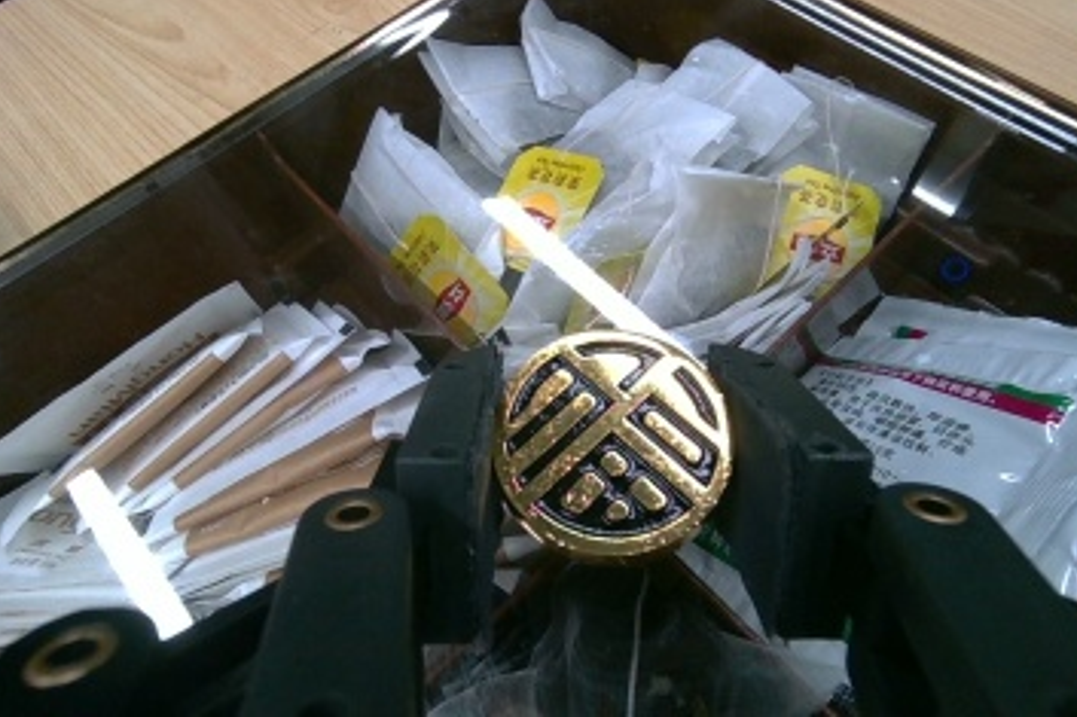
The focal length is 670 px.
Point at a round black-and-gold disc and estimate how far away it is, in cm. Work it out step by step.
Location: (614, 465)
Edges: (613, 334), (613, 559)
Span in pixels = 559 − 334 = 225 px
True span ≈ 3.1 cm
Distance = focal length × true span ÷ span in pixels = 670 × 3.1 ÷ 225 = 9.2 cm
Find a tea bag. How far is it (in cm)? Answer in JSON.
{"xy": [578, 65], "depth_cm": 18.6}
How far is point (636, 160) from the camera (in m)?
0.151
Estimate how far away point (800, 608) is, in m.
0.074
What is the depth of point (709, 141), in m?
0.152
